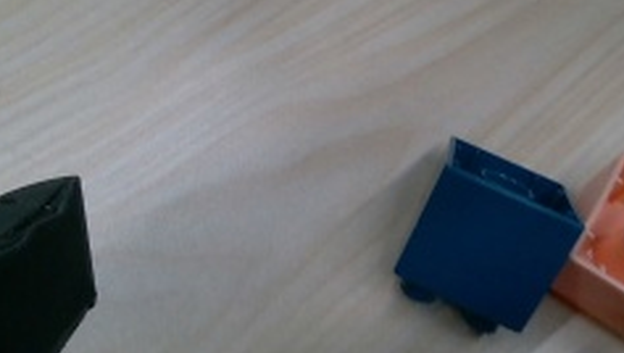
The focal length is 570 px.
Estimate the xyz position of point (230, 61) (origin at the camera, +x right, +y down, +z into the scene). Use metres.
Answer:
(-0.024, -0.034, 0.168)

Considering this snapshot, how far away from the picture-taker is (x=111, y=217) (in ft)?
0.486

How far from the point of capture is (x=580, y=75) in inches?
6.68

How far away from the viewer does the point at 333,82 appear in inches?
6.53

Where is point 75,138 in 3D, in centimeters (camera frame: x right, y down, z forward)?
(-6.5, -1.1, 15.7)

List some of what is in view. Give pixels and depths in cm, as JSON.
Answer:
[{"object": "orange brick", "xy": [617, 254], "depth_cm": 12.7}, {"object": "dark blue brick", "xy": [488, 238], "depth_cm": 12.6}]

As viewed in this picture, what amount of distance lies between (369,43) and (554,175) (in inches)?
2.56

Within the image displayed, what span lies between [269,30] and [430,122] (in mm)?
56

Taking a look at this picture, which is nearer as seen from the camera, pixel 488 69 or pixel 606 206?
pixel 606 206

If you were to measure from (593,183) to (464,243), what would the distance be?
4.2cm

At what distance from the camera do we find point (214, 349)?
136 millimetres

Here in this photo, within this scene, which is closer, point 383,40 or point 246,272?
point 246,272

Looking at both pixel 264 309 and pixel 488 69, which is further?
pixel 488 69

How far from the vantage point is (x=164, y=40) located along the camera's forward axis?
0.559 feet

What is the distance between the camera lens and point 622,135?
0.531 ft

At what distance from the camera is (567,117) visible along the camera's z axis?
6.46 inches

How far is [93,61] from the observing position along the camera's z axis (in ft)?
0.546

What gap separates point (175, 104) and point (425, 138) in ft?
0.233
